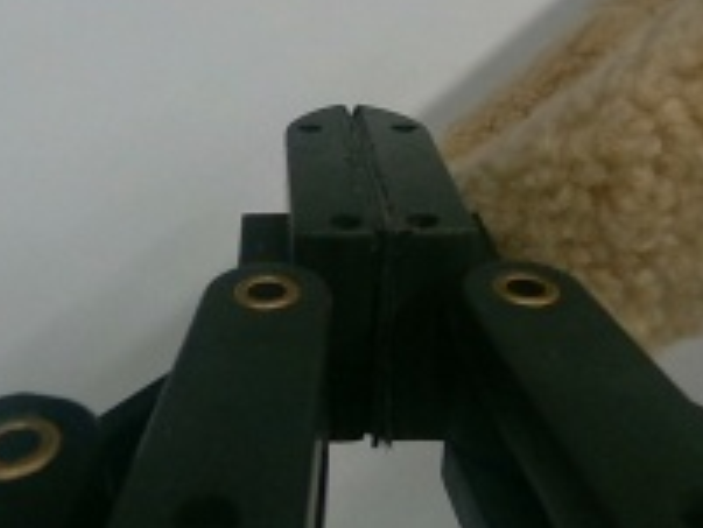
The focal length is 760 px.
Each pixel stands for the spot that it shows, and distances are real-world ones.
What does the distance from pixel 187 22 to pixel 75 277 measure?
0.265 ft

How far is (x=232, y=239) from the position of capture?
17.1cm

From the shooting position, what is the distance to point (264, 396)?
65mm

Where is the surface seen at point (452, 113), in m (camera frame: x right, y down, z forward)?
(0.028, -0.041, 0.208)

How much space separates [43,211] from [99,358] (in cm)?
3.7

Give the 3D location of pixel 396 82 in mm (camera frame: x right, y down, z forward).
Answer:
(12, -50, 208)

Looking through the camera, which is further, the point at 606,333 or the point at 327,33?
the point at 327,33

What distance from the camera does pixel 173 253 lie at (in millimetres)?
166

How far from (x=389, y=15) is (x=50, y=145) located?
10.6cm

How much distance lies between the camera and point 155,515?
5.4cm

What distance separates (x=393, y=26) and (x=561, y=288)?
155 mm

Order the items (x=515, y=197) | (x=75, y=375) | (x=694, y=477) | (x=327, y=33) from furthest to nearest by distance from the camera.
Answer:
(x=327, y=33) > (x=75, y=375) > (x=515, y=197) > (x=694, y=477)

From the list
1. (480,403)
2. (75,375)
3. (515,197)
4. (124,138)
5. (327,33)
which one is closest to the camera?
(480,403)

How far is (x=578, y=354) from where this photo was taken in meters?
0.071

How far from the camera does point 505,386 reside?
70 millimetres

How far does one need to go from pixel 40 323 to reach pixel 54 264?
14 millimetres

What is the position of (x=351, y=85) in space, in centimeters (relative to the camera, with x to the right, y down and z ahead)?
(0.0, -4.8, 20.3)

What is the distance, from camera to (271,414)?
0.209ft

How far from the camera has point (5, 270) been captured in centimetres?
15.4

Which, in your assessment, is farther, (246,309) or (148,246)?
(148,246)

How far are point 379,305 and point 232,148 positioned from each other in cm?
10.4

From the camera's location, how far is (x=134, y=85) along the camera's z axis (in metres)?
0.184

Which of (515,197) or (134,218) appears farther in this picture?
(134,218)
